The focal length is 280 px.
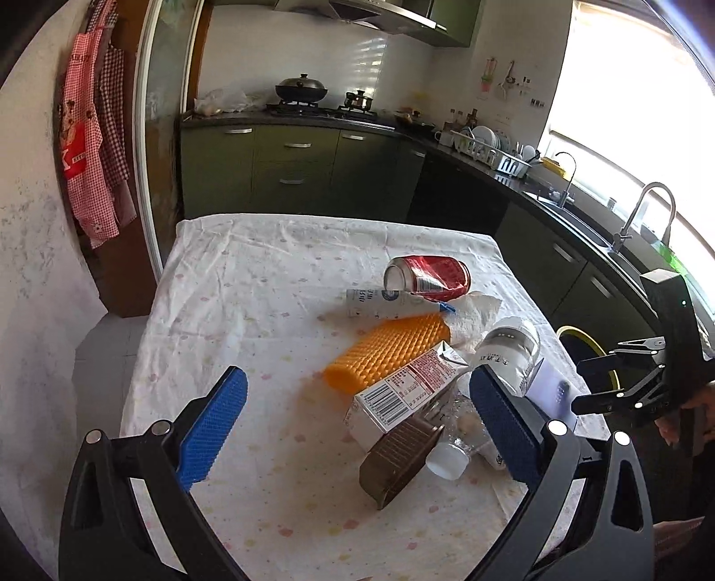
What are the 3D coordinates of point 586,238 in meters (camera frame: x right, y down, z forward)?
(0.811, -0.197, 0.692)

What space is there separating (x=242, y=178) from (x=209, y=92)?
0.674 meters

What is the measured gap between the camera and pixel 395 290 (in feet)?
1.091

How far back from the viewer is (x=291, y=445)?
20.0cm

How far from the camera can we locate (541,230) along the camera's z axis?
81.2 cm

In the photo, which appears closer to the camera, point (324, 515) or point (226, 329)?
point (324, 515)

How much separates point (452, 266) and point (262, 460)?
314mm

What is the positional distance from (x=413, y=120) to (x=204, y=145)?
4.250 feet

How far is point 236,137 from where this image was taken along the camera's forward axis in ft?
3.757

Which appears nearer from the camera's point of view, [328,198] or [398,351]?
[398,351]

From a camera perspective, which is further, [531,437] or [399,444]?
[399,444]

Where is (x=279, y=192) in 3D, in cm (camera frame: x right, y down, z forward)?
(-42.6, -58.3, 144.5)

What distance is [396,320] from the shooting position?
11.95 inches

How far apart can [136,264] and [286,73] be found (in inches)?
58.60

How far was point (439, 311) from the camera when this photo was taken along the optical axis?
0.281 meters

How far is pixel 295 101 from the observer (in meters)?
1.314

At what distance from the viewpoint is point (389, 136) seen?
1439 millimetres
